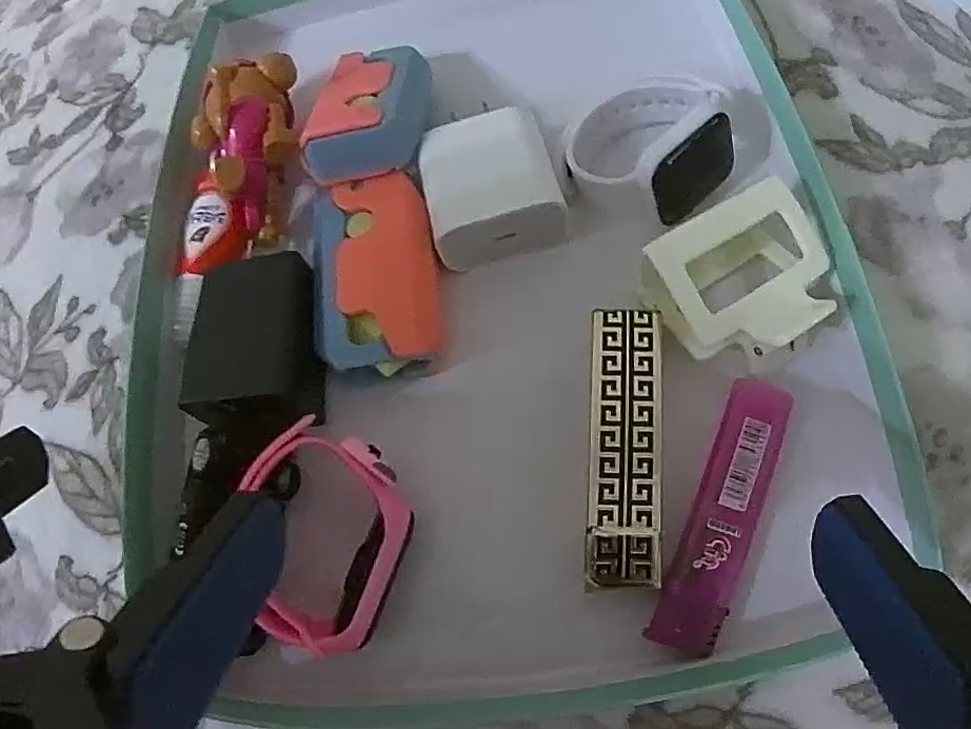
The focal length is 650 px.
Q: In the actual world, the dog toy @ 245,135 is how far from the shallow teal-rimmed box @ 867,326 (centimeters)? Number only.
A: 20.7
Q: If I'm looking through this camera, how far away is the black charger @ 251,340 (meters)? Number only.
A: 0.183
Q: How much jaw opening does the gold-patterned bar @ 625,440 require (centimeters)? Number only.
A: 2.0
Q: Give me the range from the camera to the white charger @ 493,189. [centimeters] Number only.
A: 19.7
